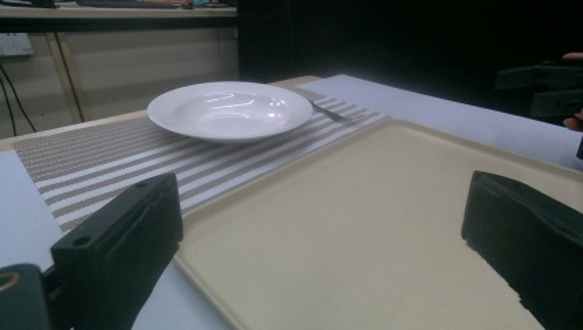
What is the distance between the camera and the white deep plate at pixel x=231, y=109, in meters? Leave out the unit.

0.455

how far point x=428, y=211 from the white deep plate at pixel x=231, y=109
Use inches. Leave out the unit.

12.2

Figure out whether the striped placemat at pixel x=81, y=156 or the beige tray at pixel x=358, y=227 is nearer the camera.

beige tray

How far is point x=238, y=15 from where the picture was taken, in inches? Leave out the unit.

52.8

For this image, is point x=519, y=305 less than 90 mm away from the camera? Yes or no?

no

